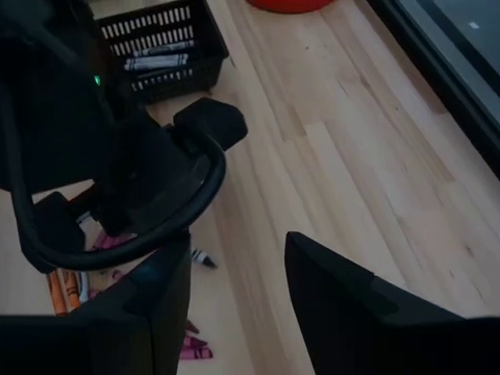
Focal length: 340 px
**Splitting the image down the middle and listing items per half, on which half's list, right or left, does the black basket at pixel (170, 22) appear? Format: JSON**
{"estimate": "left"}

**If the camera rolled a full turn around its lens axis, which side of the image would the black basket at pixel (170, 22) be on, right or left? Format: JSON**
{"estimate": "left"}

